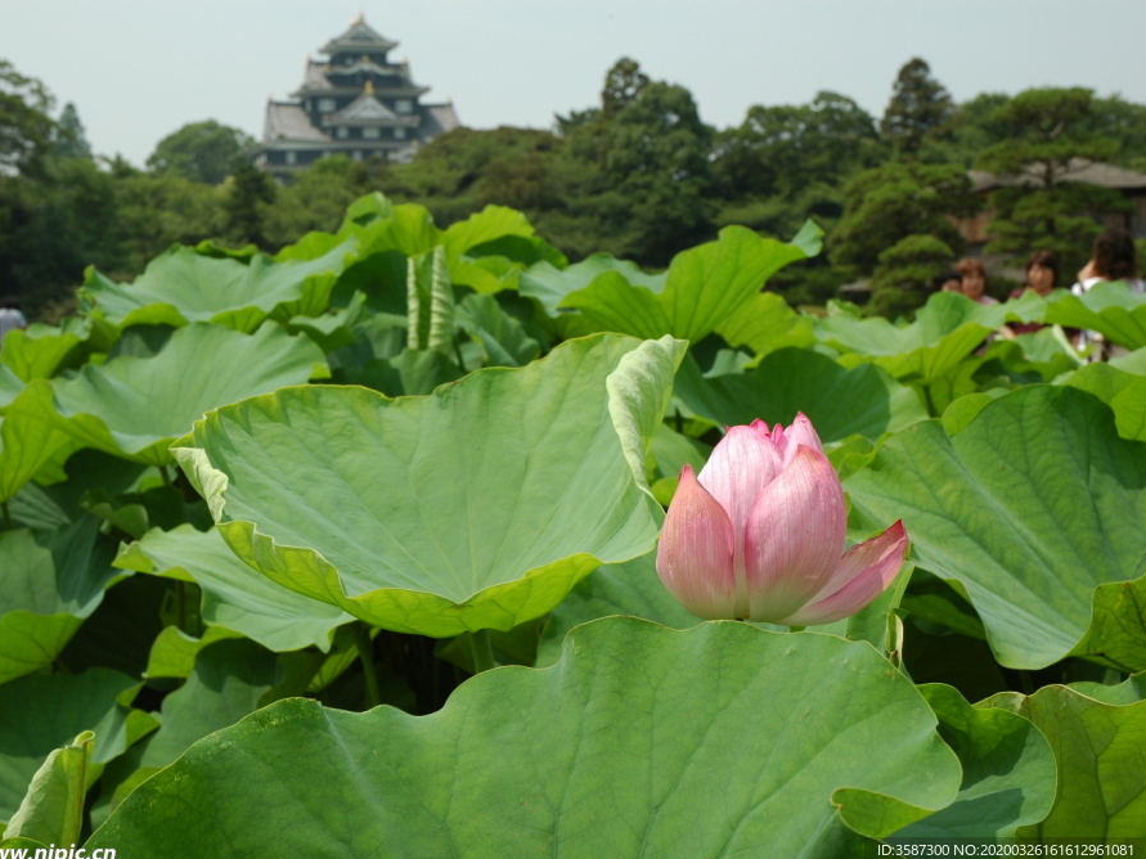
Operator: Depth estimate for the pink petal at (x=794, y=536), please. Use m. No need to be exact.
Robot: Depth: 0.89 metres.
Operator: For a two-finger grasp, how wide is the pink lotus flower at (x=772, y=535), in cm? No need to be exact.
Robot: Probably around 14 centimetres.
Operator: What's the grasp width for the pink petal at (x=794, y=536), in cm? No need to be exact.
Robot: The pink petal at (x=794, y=536): about 6 centimetres.
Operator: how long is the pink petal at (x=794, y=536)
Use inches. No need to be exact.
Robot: It measures roughly 4 inches.
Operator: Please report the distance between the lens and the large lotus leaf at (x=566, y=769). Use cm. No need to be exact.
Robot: 87 centimetres from the camera.
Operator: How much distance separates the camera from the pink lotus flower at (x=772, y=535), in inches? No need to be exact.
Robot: 35 inches.
